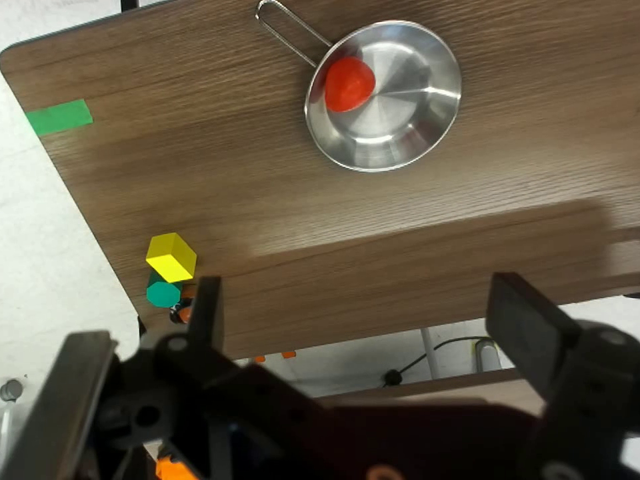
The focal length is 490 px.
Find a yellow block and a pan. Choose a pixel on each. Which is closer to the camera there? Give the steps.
Yellow block: at (171, 259), depth ~ 51.1 cm
Pan: at (403, 111), depth ~ 45.1 cm
Compare the depths: 45.1 < 51.1
Closer: pan
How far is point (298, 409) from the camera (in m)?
0.085
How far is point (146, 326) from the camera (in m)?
0.632
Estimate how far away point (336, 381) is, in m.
1.722
